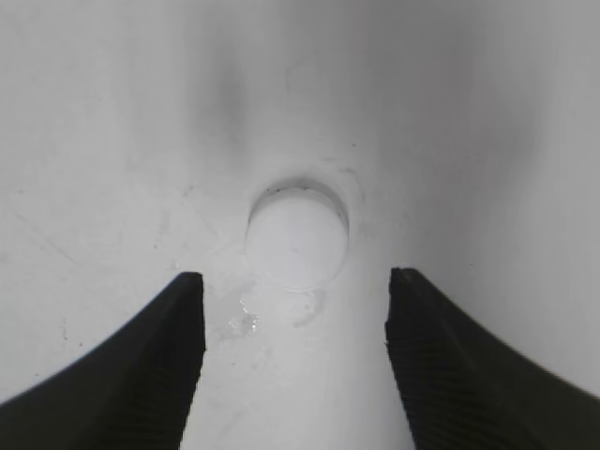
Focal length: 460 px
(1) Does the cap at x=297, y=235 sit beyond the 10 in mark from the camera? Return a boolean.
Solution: false
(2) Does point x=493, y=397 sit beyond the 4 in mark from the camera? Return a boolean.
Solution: false
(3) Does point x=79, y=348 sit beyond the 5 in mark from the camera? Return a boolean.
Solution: true
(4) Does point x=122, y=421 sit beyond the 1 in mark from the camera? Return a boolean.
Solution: true
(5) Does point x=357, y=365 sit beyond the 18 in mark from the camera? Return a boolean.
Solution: false
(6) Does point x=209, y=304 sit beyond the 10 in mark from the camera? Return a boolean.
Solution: false
